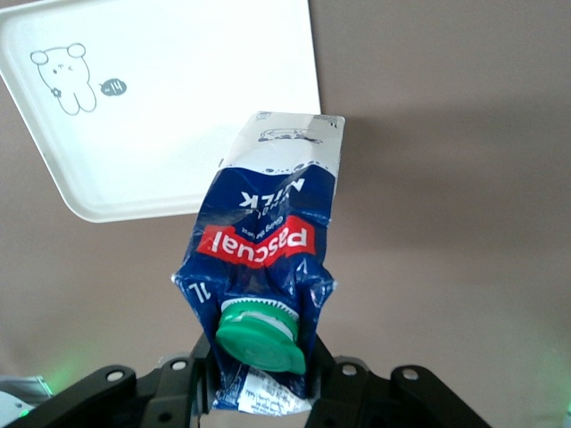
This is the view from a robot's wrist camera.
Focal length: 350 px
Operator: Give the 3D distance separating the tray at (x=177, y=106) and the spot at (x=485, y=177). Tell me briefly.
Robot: Around 32.1 centimetres, point to point.
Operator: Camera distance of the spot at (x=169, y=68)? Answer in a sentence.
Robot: Its depth is about 33.2 centimetres.
